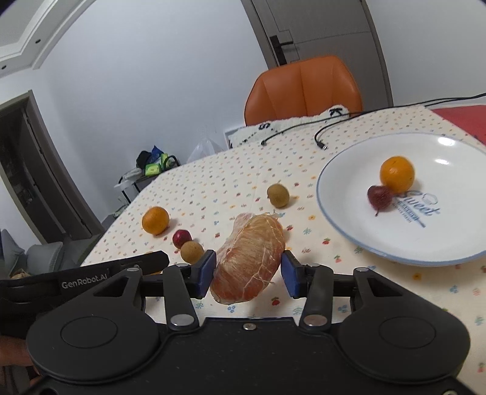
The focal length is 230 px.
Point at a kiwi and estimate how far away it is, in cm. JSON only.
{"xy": [279, 196], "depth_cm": 26.0}
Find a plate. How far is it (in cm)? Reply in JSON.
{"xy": [434, 224], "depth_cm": 15.2}
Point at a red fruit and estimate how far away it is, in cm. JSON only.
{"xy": [181, 236], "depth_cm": 25.8}
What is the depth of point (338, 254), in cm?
18.0
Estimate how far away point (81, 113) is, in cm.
175.8
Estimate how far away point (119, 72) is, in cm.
152.2
